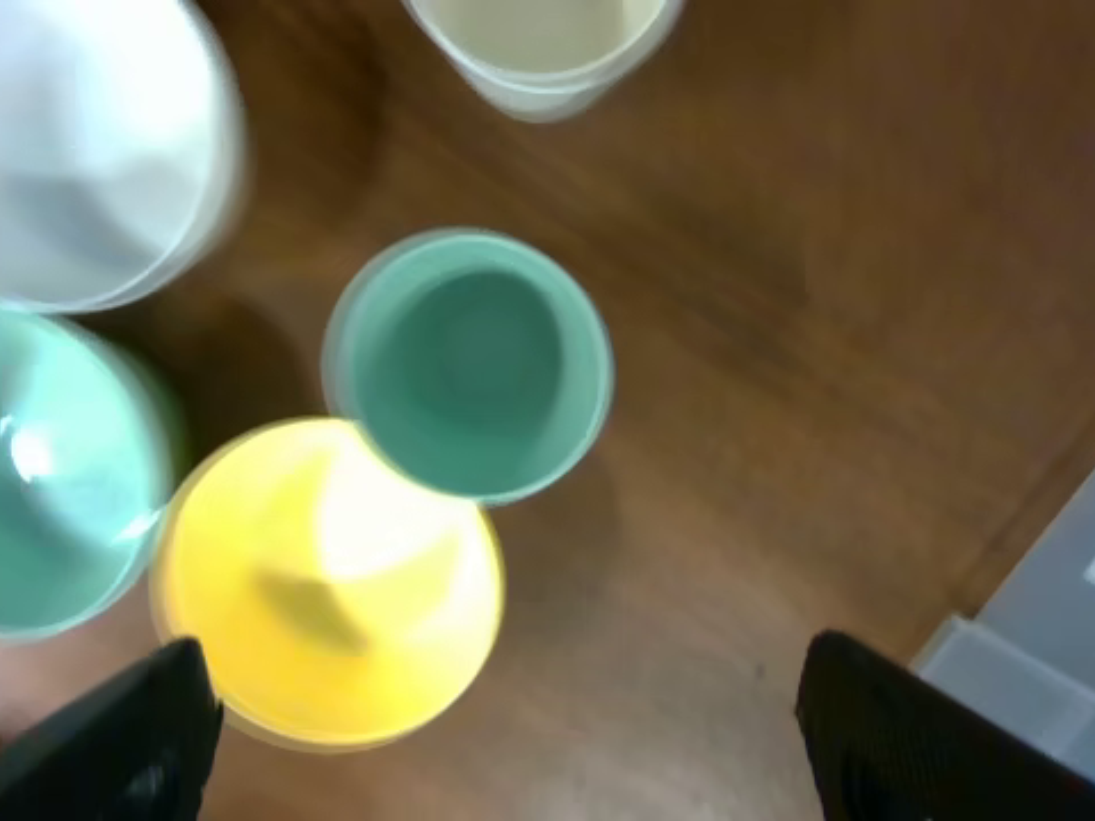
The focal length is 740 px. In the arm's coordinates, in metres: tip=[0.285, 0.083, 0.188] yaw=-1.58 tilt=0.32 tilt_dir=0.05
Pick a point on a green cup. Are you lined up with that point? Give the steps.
Green cup: pixel (464, 361)
Spot straight below the gripper: (523, 464)
Offset right in the image ≈ -0.023 m
Offset up in the image ≈ 0.027 m
Image right, in the arm's axes = (cos(yaw), sin(yaw)) = (cos(-1.58), sin(-1.58)) = (-0.009, -1.000)
Image up, in the arm's axes = (-sin(yaw), cos(yaw)) = (1.000, -0.009)
Move = offset right × image right + offset up × image up = -0.023 × (-0.009, -1.000) + 0.027 × (1.000, -0.009) = (0.027, 0.023) m
Goal = tip + move = (0.285, 0.083) + (0.027, 0.023) = (0.312, 0.106) m
Distance to move = √(0.027² + 0.023²) = 0.035 m
Lined up (within 0.02 m)? 0.035 ≥ 0.02, so no
